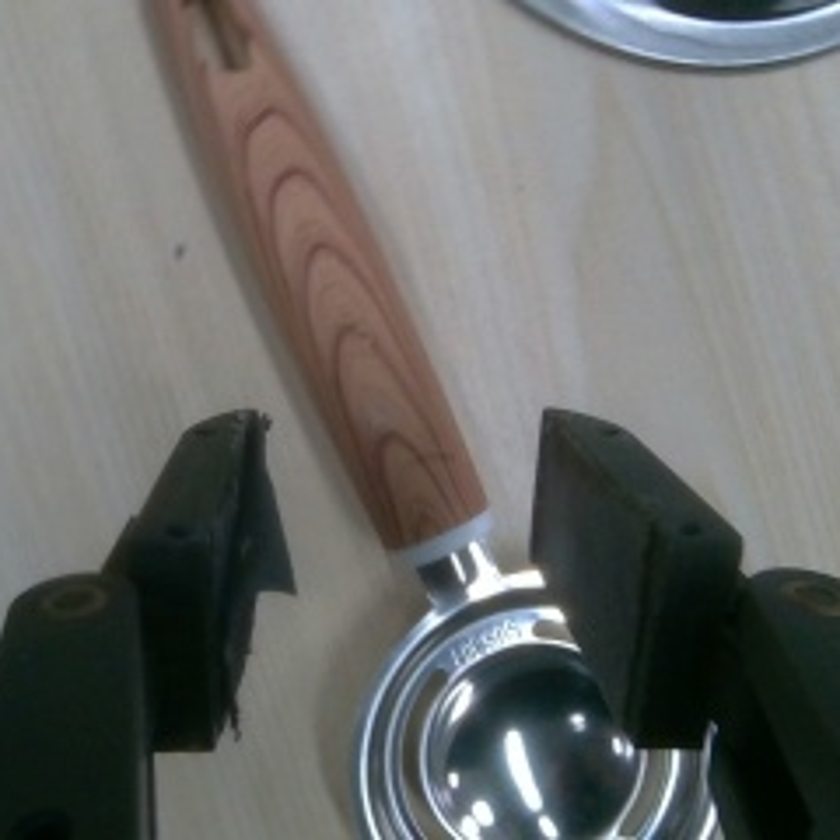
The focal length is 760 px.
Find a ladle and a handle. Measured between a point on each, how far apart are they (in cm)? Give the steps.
Ladle: pixel (495, 757), depth ≈ 15.1 cm
Handle: pixel (341, 309), depth ≈ 14.0 cm
Gap across the image ≈ 9.3 cm
Depth gap = 15.1 - 14.0 = 1.1 cm
Total distance = √(gap across the image² + depth gap²) = √(9.3² + 1.1²) = 9.4 cm
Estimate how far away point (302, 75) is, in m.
0.151
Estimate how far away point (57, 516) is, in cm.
15.2
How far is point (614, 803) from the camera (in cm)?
15.0
